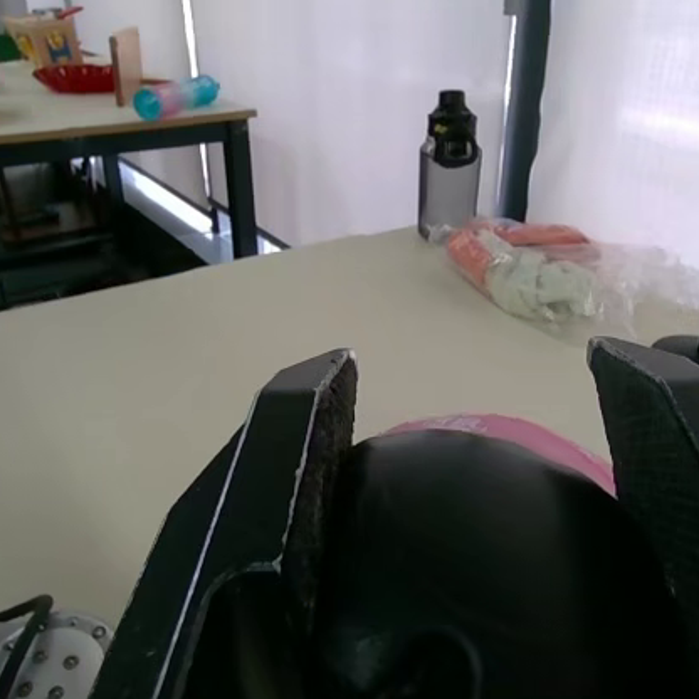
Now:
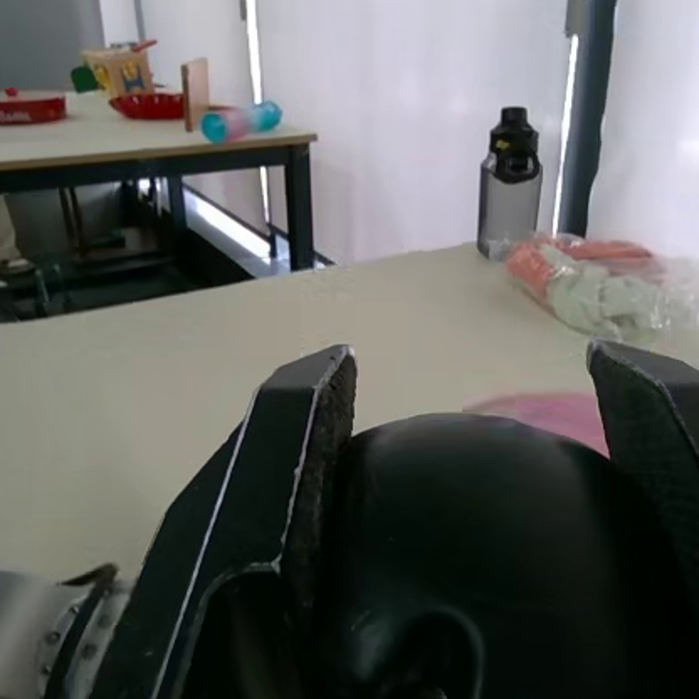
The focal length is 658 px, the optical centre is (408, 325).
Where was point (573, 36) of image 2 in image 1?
[512, 15]
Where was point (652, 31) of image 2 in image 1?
[588, 13]
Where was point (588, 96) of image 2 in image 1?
[527, 77]
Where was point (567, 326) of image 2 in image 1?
[504, 313]
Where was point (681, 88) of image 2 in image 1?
[616, 71]
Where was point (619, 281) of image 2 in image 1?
[556, 267]
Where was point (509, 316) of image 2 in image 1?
[450, 303]
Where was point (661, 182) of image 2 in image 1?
[597, 164]
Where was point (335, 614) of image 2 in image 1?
on the gripper
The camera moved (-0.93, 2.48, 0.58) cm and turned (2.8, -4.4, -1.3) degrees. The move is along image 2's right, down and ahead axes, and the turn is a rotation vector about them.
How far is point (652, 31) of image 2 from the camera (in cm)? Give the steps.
In image 1: (588, 13)
Lens distortion: small
With the camera's turn undone = (588, 13) rotated by (-2.8, 4.4, 1.3) degrees = (646, 49)
Disparity in y = 49 - 31 = 18 px
Pixels from centre = 49 - 325 = -276 px
Depth = (focal length * move down - pixels from centre * move ahead) / disparity = (658 * 2.48 - (-276) * 0.58) / 18 = (1631.84 - (-160.08)) / 18 = 1791.92 / 18 = 99.6 cm
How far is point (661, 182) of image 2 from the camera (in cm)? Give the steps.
In image 1: (597, 164)
Lens distortion: small
With the camera's turn undone = (597, 164) rotated by (-2.8, 4.4, 1.3) degrees = (654, 199)
Disparity in y = 199 - 182 = 17 px
Pixels from centre = 199 - 325 = -126 px
Depth = (focal length * move down - pixels from centre * move ahead) / disparity = (658 * 2.48 - (-126) * 0.58) / 17 = (1631.84 - (-73.08)) / 17 = 1704.92 / 17 = 100.3 cm
